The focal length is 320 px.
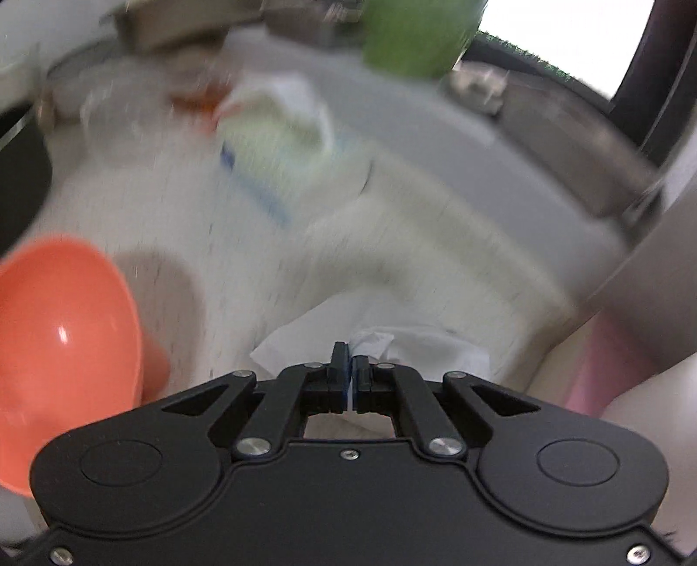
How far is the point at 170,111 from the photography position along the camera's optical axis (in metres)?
0.34

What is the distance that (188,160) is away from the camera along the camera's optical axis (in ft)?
1.03

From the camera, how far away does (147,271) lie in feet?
0.74

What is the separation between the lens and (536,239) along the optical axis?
0.714ft

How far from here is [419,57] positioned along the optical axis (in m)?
0.25

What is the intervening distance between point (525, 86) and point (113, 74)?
523mm

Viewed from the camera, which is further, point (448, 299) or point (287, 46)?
point (287, 46)

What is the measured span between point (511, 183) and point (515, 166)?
0.01 m

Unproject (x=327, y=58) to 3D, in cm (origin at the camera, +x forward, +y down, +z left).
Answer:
(28.1, -21.8, 2.1)

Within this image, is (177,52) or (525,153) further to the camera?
(177,52)

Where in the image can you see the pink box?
(610,365)

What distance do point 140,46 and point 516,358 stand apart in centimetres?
58.7

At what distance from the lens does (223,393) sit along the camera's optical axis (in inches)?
2.86

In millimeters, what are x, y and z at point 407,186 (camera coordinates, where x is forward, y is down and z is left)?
(275, -74, -52)

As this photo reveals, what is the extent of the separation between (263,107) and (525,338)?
290 millimetres

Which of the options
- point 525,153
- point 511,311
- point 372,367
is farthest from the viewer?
point 511,311

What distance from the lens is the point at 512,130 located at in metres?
0.20

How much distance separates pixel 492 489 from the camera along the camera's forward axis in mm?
42
